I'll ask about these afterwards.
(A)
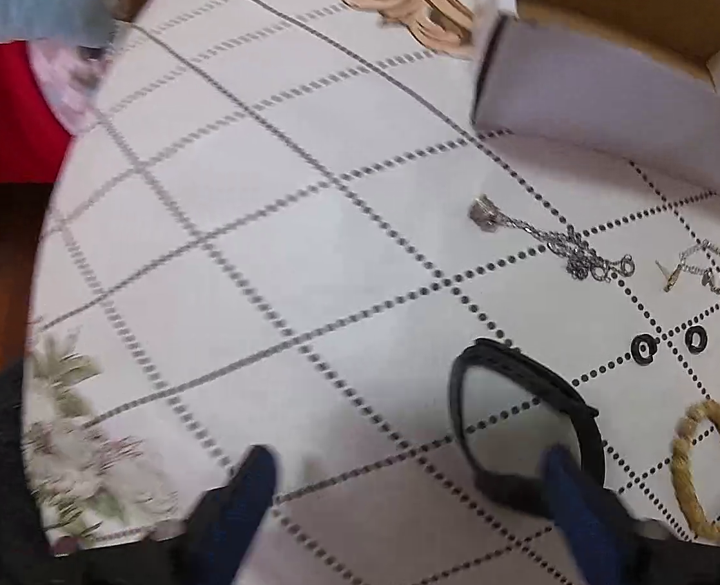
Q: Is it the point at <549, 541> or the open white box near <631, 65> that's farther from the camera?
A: point at <549, 541>
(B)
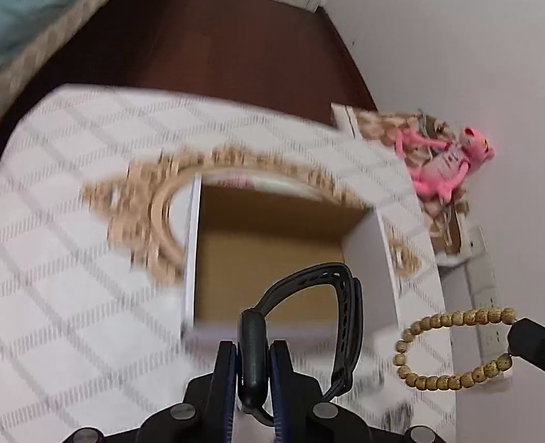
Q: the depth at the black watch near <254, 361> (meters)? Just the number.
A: 0.101
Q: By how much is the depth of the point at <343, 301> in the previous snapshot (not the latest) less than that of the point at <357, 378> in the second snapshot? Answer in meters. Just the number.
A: 0.131
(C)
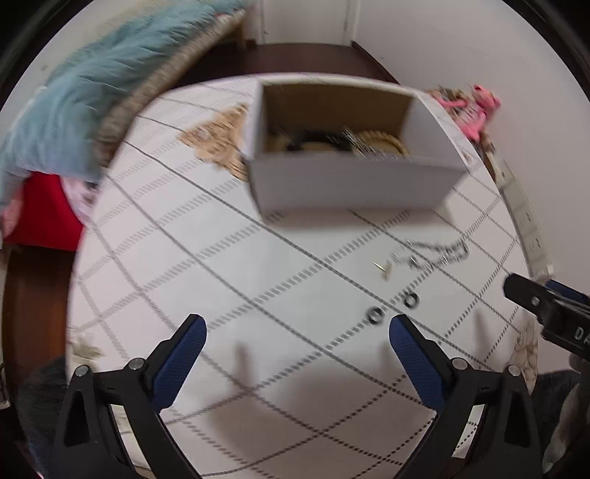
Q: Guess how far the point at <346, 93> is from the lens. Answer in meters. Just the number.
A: 0.192
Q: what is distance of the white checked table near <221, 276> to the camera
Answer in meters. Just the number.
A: 0.172
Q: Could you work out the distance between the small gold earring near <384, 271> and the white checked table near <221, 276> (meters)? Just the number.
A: 0.132
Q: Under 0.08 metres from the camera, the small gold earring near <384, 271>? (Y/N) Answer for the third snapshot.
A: N
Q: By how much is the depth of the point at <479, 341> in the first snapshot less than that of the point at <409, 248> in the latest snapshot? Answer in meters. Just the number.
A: 0.040
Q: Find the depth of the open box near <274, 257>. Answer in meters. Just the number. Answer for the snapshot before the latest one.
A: 0.317
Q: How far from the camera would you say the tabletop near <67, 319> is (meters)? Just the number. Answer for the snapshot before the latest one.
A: 0.219
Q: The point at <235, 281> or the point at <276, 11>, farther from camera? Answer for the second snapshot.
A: point at <276, 11>
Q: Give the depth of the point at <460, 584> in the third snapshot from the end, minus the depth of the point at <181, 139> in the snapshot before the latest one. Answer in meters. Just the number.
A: -0.229
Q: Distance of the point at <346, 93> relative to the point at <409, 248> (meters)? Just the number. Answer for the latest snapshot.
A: 0.170
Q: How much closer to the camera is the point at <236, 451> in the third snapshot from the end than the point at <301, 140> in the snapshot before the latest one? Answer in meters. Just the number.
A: 0.284
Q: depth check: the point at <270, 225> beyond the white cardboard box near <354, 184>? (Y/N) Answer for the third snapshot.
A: Y
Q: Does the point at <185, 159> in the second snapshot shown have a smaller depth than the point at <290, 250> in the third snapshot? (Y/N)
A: N
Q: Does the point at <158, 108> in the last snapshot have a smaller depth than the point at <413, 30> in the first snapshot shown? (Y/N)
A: N
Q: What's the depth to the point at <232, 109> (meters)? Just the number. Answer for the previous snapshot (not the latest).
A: 0.417
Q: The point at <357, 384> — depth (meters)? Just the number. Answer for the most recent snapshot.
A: 0.141
